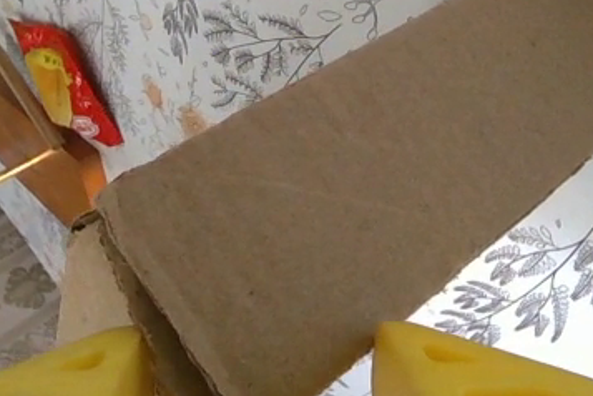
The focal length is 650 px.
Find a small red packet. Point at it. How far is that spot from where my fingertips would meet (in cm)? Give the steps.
Where the fingertips would meet: pixel (265, 355), depth ≈ 9.3 cm
Small red packet: pixel (73, 103), depth ≈ 43.4 cm
Ahead = object depth - fingertip depth = 43.4 - 9.3 = 34.1 cm
Right of the fingertips ≈ -12.4 cm
Down from the fingertips ≈ -3.8 cm
Total distance = sqrt(ahead^2 + right^2 + down^2) = sqrt(34.1^2 + (-12.4)^2 + (-3.8)^2) = 36.5 cm
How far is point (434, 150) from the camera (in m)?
0.111
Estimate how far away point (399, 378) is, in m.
0.078
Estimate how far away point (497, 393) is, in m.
0.071
